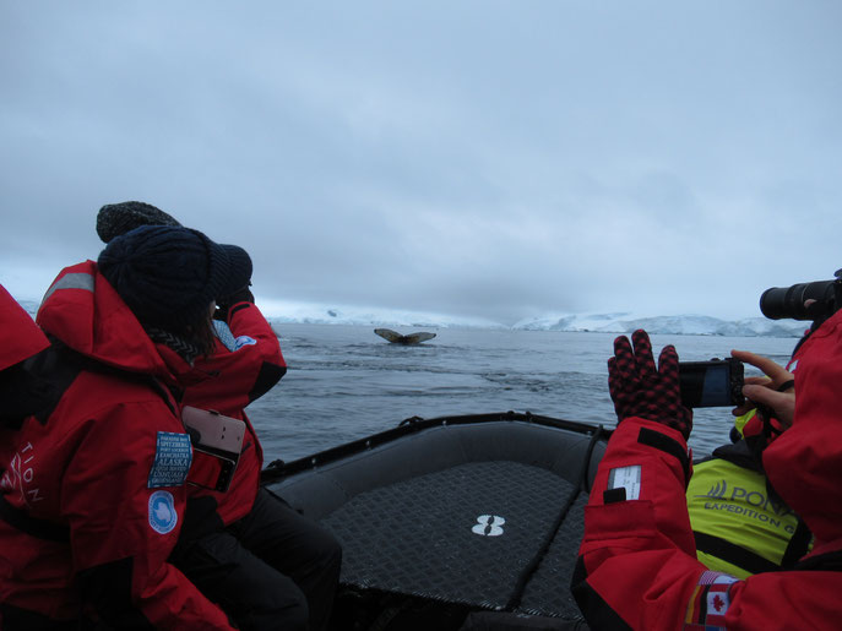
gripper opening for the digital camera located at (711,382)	99 millimeters.
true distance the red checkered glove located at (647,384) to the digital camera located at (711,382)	98 millimeters.
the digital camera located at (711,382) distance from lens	865 millimeters.
